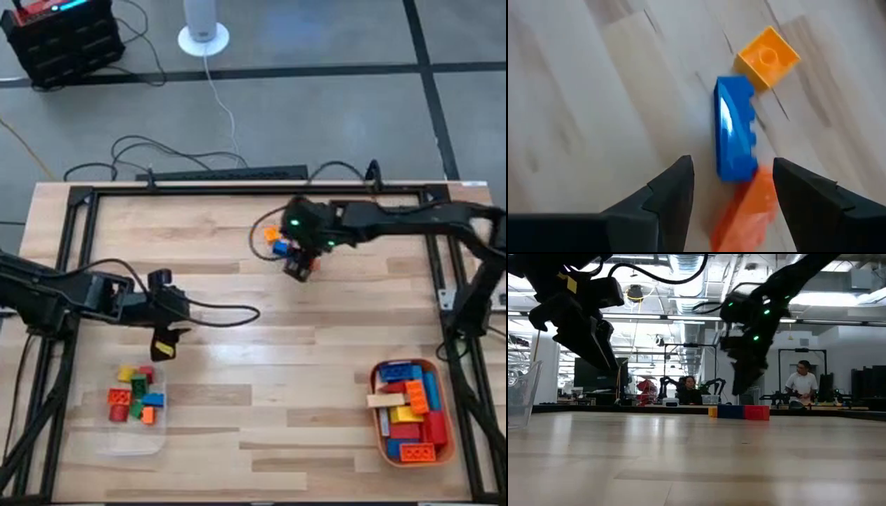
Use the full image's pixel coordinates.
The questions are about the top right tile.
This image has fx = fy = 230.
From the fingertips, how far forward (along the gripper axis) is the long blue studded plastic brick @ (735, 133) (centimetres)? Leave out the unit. 3.7
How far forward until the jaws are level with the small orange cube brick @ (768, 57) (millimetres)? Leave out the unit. 73
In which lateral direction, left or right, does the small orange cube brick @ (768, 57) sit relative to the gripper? right
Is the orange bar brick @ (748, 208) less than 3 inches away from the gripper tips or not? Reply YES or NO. YES
